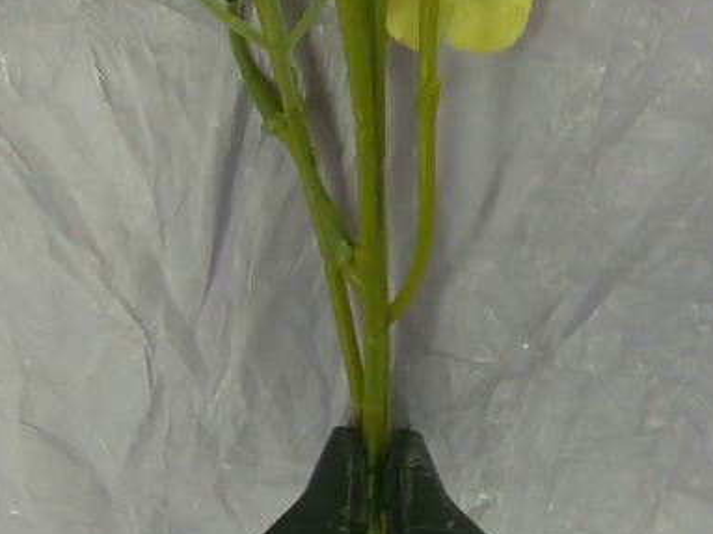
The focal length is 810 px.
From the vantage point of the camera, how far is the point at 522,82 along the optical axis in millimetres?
131

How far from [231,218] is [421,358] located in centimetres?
4.1

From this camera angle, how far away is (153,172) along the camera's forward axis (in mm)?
135

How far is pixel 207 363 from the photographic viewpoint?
0.471 ft

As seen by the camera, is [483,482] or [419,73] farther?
[483,482]

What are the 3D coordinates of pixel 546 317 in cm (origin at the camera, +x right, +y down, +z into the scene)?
(3.4, 0.9, 14.1)

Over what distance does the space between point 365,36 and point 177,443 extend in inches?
3.12

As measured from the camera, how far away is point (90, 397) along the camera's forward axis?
0.477ft

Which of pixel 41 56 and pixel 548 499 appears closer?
pixel 41 56

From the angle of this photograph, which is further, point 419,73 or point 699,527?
point 699,527

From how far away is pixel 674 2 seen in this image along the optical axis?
0.418 feet

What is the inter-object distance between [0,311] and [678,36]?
0.400 feet

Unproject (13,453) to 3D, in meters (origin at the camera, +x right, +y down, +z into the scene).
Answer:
(-0.064, 0.035, 0.148)

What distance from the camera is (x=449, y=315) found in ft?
0.463

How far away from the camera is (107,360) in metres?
0.143

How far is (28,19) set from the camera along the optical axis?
0.128 meters

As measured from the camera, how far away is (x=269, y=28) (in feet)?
0.421

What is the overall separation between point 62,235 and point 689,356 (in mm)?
112

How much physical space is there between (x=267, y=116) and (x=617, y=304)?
0.223 ft

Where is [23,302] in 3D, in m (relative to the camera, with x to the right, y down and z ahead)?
(-0.058, 0.006, 0.141)

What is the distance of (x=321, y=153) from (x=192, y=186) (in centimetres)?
2.2
